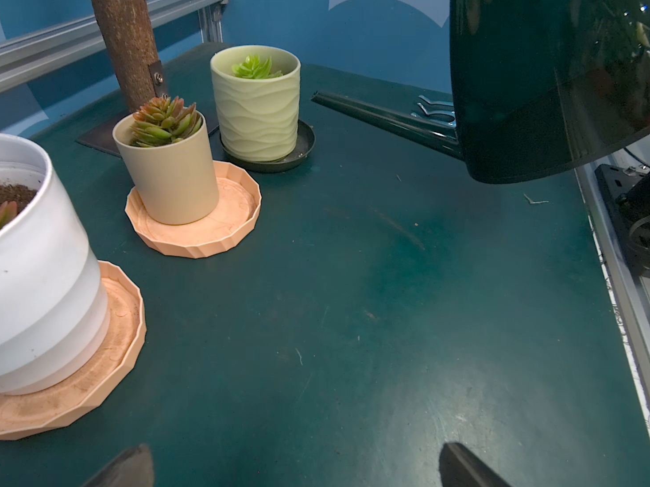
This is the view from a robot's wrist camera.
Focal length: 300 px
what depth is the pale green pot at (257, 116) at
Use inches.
13.5 inches
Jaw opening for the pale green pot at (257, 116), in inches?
3.9 inches
